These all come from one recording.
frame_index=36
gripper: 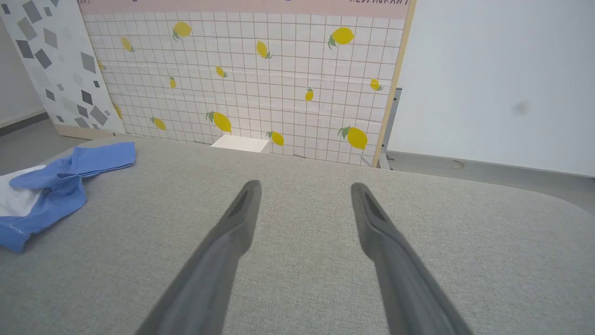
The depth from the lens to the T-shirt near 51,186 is 30.8 cm.
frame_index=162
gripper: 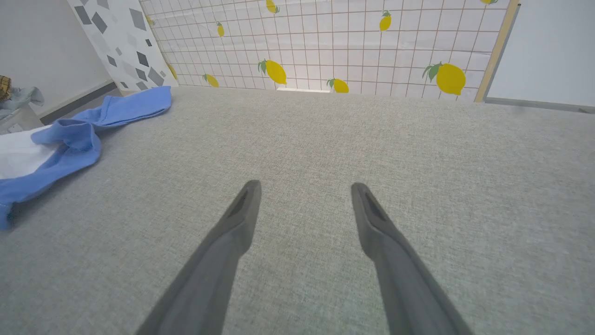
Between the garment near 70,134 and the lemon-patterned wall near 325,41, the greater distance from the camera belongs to the lemon-patterned wall.
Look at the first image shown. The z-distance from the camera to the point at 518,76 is 84.2 cm.
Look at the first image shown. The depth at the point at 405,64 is 91.1 cm.
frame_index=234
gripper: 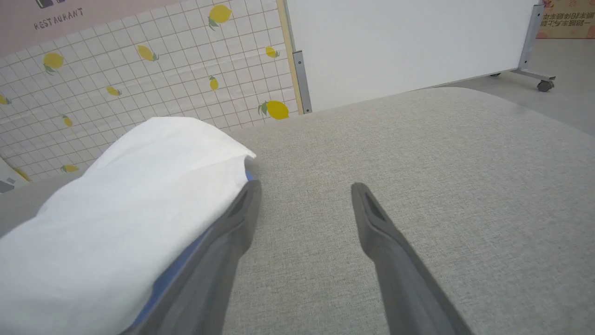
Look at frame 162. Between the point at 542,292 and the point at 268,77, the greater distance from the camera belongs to the point at 268,77.
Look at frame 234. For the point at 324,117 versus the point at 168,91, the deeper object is the point at 168,91.
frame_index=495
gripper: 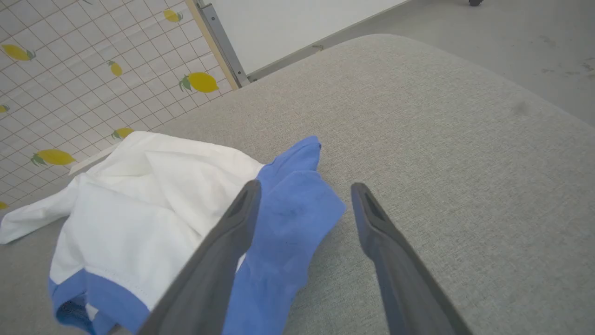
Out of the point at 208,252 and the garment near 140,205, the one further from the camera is the garment near 140,205.
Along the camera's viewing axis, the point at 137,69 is 71.3 cm out.
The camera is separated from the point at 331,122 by 27.3 cm.
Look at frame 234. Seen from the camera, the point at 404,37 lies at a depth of 100.6 cm.
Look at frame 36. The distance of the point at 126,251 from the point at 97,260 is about 2.9 cm.
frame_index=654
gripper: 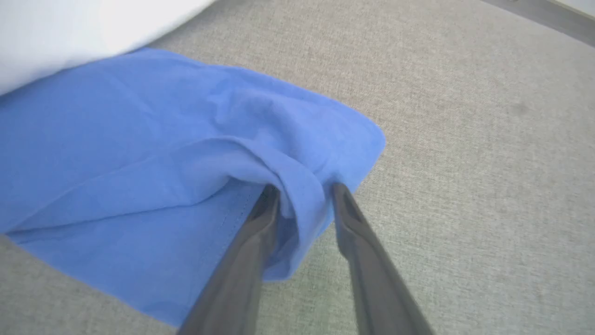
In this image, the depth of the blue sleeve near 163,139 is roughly 12.5 cm.
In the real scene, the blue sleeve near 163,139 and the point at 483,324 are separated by 20.4 cm, point to point.
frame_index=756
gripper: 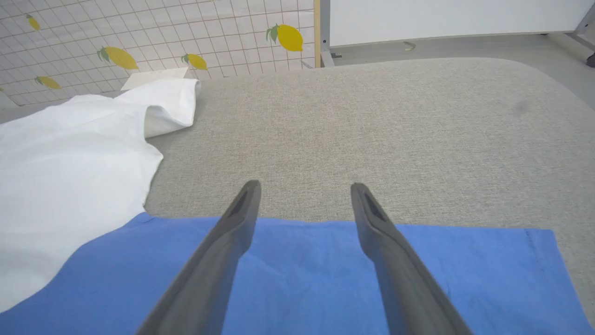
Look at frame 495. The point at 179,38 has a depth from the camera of 70.0 cm.
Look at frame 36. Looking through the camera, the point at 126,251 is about 25.7 cm away.
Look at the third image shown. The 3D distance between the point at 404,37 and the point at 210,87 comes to 86.4 cm.
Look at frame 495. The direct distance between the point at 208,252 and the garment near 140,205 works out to 16.9 cm.
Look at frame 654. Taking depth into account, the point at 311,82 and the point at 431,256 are 12.6 cm apart.
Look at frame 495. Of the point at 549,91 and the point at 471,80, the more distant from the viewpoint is the point at 549,91.
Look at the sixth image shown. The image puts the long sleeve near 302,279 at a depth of 15.8 cm.
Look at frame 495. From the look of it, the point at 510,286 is 15.1 cm from the camera.
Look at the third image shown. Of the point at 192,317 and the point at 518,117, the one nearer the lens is the point at 192,317.
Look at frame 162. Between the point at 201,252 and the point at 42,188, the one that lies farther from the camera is the point at 42,188.
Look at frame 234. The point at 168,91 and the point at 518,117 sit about 97.5 cm from each other.
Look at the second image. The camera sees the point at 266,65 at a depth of 89.0 cm.
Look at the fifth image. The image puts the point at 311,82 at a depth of 14.8 cm.
